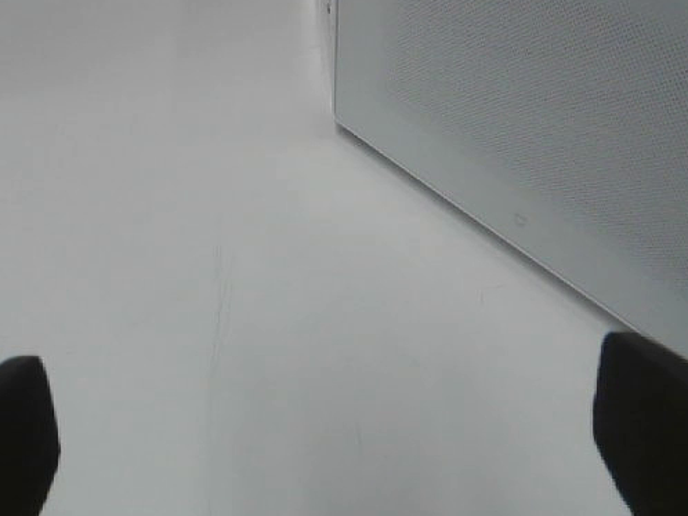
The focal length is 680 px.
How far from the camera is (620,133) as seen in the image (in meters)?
0.353

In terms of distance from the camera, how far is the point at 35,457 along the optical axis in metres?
0.113

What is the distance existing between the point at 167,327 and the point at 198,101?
23.3cm

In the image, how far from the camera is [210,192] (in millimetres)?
505

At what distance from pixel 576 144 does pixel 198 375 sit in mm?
254

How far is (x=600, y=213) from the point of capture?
39.3 centimetres

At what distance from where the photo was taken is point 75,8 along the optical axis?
677mm

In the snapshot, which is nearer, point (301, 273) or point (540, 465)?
point (540, 465)

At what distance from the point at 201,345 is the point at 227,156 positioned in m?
0.174

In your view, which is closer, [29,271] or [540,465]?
[540,465]

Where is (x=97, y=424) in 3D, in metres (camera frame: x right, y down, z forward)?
(-0.138, 0.093, 0.387)

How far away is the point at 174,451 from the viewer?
377 mm

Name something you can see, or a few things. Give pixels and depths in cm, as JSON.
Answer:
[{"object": "perforated white panel", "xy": [553, 105], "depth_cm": 37.7}]

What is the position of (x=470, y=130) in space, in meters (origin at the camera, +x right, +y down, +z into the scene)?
(0.082, -0.083, 0.441)

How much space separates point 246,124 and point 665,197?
1.074 feet

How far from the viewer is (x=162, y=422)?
15.25 inches

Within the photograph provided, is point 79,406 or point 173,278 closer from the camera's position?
point 79,406

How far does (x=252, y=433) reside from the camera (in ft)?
1.258
